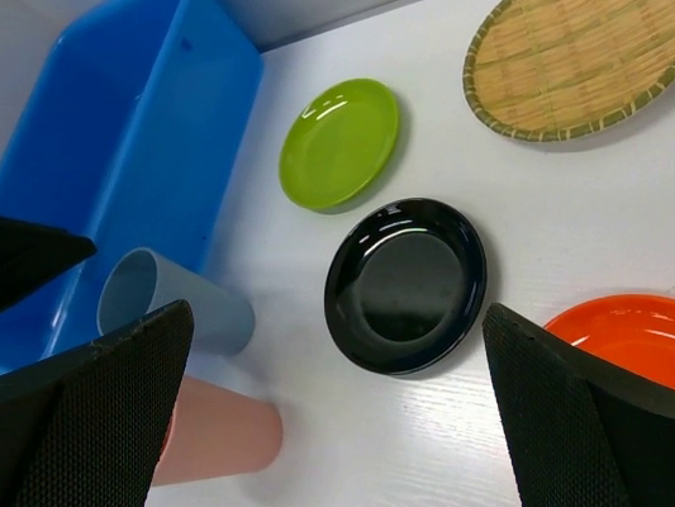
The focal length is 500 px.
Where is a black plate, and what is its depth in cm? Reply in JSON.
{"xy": [404, 288], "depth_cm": 41.5}
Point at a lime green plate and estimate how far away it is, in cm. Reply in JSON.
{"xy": [340, 142], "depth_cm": 52.5}
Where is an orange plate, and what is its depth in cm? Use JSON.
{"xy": [666, 341], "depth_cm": 29.8}
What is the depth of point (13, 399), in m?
0.076
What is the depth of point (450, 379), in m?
0.372
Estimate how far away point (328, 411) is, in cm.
42.2
